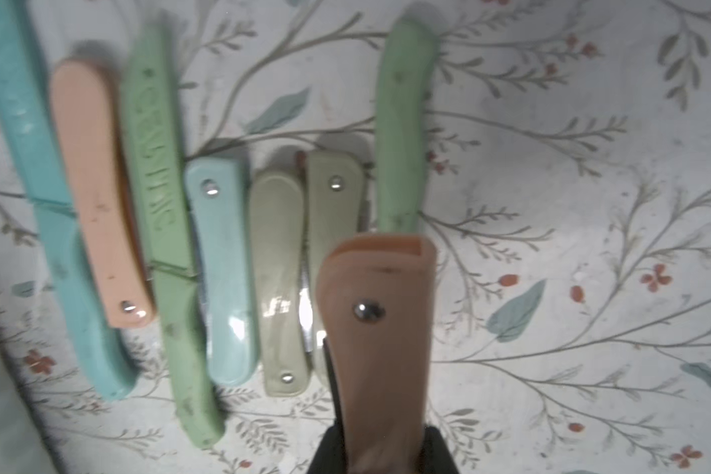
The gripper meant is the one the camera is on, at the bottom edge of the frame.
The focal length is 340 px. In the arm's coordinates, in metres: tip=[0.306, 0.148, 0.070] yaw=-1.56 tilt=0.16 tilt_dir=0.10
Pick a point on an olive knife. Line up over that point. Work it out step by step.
Olive knife: pixel (334, 193)
Spot straight below the gripper: (390, 447)
Error right in the image ≈ -0.021 m
Error up in the image ≈ 0.059 m
Image right, in the arm's axes = (cos(yaw), sin(yaw)) = (cos(-1.56), sin(-1.56)) = (0.011, -1.000)
Image up, in the arm's axes = (-sin(yaw), cos(yaw)) = (1.000, 0.011)
Move = error right * image right + error up * image up = -0.021 * (0.011, -1.000) + 0.059 * (1.000, 0.011) = (0.059, 0.022) m
New position = tip + move = (0.306, 0.148) + (0.059, 0.022) = (0.365, 0.170) m
Length of the move = sqrt(0.059^2 + 0.022^2) = 0.063 m
Lined up before the move (within 0.02 m)? 0.063 >= 0.02, so no
